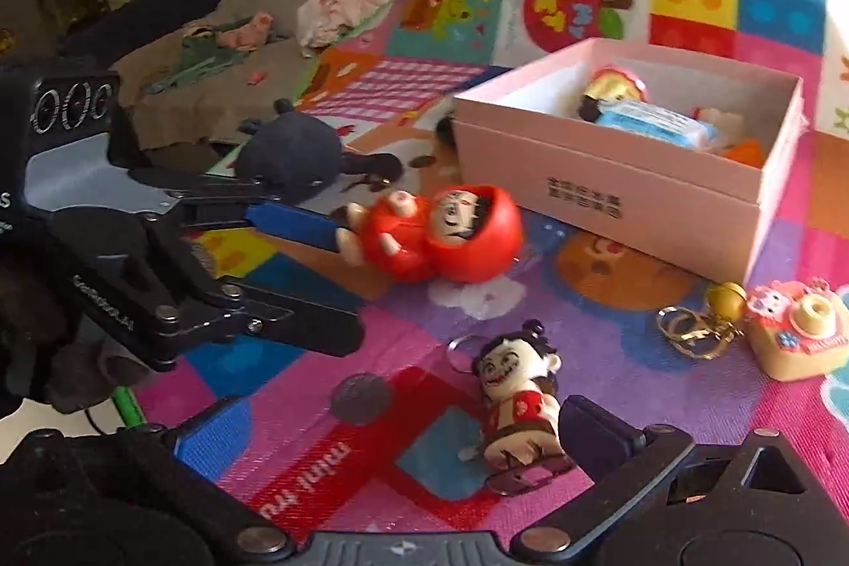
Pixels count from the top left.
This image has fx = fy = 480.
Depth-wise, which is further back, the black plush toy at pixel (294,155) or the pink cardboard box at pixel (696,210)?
The black plush toy.
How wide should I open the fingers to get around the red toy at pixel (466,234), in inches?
1.6 in.
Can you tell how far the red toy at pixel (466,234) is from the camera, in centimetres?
22.6 cm.
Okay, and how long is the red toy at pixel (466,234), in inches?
3.8 in.
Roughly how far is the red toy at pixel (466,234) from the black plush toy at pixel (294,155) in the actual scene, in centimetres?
17.8 cm.
